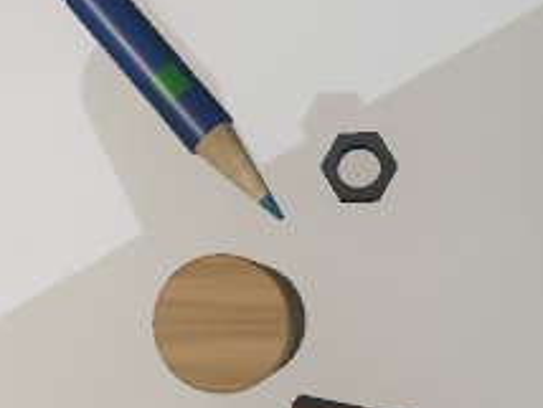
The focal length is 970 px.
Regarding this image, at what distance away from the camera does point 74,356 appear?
29.4cm

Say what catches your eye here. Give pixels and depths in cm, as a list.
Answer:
- cylinder (227, 323): 23.7 cm
- marker (133, 41): 28.6 cm
- nut (348, 145): 28.2 cm

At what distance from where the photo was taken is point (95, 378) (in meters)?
0.293

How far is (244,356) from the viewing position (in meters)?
0.236

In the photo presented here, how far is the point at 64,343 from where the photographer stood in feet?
0.968

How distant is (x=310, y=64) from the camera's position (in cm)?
29.6
